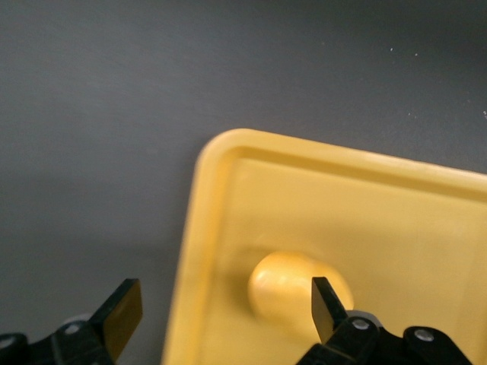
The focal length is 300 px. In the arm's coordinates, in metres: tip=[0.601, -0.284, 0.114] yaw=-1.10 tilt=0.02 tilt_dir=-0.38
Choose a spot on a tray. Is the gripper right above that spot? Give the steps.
Tray: at (398, 224)
Going straight down, the gripper lands at: (233, 243)
Gap right in the image ≈ 0.157 m
Gap up in the image ≈ 0.013 m
Image right, in the arm's axes = (cos(yaw), sin(yaw)) = (cos(-1.10), sin(-1.10)) = (0.454, -0.891)
Image up, in the arm's axes = (-sin(yaw), cos(yaw)) = (0.891, 0.454)
Move = gap right × image right + gap up × image up = 0.157 × (0.454, -0.891) + 0.013 × (0.891, 0.454) = (0.083, -0.134) m
Goal = tip + move = (0.601, -0.284) + (0.083, -0.134) = (0.684, -0.418) m
Distance to move = √(0.083² + (-0.134)²) = 0.158 m
Lined up (within 0.02 m)? 0.158 ≥ 0.02, so no
